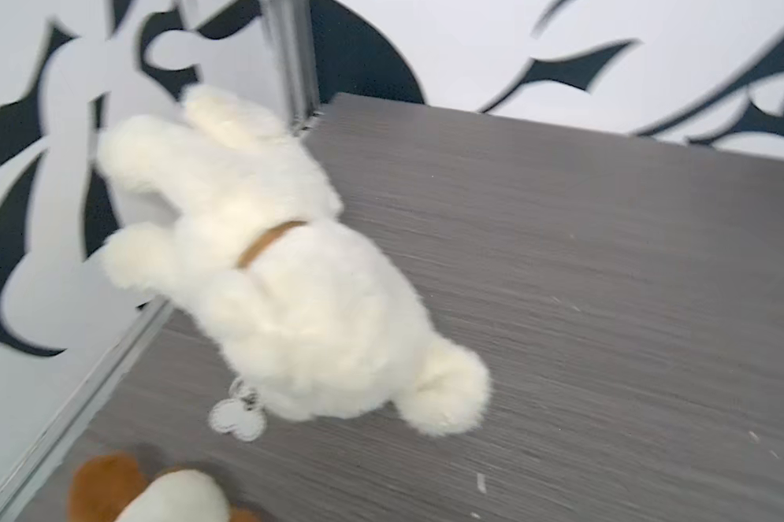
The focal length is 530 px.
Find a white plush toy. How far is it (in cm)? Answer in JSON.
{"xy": [303, 302], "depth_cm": 26.3}
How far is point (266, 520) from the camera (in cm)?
29.3
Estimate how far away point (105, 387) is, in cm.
37.2
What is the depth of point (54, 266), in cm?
39.2
